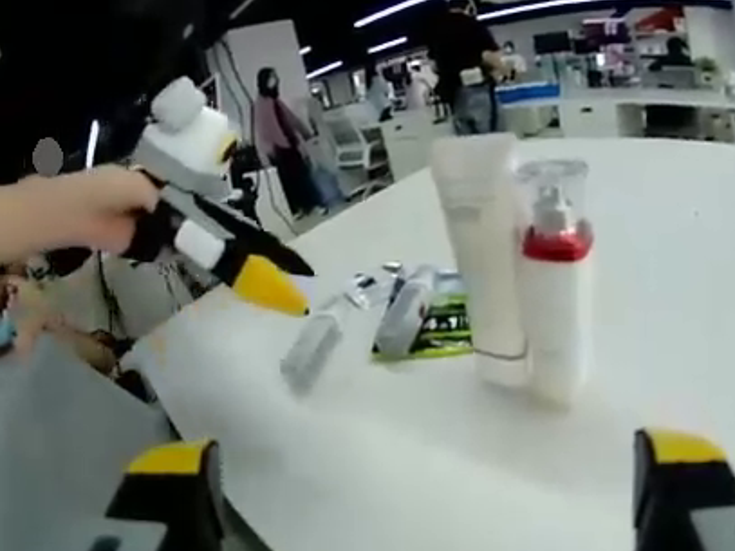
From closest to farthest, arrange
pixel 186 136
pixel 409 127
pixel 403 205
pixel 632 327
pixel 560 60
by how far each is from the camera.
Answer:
pixel 186 136 → pixel 632 327 → pixel 403 205 → pixel 409 127 → pixel 560 60

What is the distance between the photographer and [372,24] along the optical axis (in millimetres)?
4593

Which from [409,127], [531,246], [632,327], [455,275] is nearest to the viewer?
[531,246]

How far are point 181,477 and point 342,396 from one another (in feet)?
0.81

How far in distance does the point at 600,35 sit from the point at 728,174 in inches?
176.34

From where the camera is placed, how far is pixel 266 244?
320 millimetres

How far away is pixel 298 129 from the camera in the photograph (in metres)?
3.76

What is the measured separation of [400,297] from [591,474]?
0.25 meters

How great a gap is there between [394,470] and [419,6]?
5.58 meters

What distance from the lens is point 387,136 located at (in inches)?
122.05

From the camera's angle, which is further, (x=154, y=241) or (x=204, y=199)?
(x=204, y=199)

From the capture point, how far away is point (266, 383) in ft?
1.21

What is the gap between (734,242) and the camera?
0.30m

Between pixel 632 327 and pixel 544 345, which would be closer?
pixel 544 345

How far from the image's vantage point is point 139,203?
237 millimetres

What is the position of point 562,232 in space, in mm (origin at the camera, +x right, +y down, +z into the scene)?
(103, -24, 183)

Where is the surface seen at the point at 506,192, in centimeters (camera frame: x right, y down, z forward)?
(7.8, -4.7, 20.0)

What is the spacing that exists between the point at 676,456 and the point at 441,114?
9.491 ft

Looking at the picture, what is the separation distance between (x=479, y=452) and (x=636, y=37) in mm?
5164

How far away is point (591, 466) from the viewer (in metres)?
0.18

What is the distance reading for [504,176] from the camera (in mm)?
196

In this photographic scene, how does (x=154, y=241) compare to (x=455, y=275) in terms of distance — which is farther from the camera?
(x=455, y=275)

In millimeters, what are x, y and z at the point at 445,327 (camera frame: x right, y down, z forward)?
(74, 51, 357)
